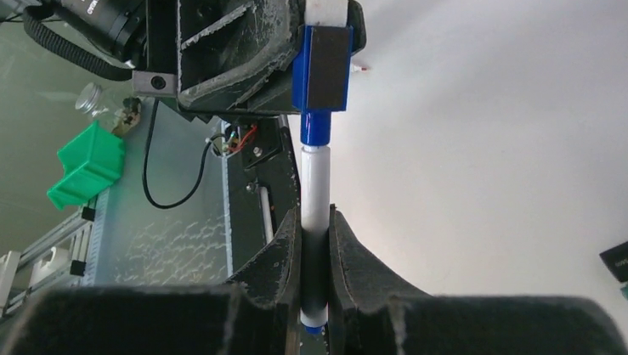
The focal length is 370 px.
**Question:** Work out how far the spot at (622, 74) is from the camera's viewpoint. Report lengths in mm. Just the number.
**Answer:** 318

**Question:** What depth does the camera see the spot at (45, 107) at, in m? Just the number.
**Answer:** 2.057

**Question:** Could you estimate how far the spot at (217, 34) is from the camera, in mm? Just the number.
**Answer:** 142

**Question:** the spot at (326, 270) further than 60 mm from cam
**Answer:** yes

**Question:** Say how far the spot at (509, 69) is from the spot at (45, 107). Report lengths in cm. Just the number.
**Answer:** 241.2

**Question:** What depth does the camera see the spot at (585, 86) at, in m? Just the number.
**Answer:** 0.332

